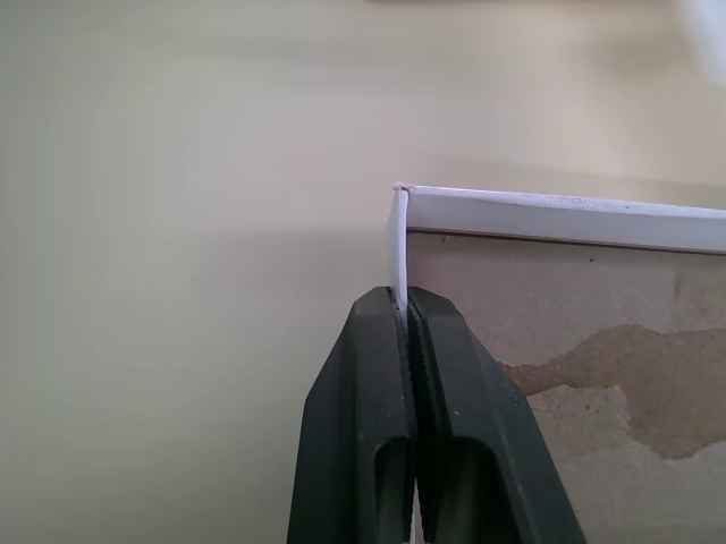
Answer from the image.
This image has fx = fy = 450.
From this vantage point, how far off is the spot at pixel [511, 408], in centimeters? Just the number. 6.3
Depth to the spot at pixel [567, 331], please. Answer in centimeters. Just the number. 11.3
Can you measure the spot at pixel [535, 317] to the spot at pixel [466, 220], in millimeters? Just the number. 31
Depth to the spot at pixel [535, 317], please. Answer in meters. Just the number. 0.113
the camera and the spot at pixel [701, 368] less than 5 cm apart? Nope.
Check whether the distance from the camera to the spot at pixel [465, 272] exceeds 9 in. Nope.
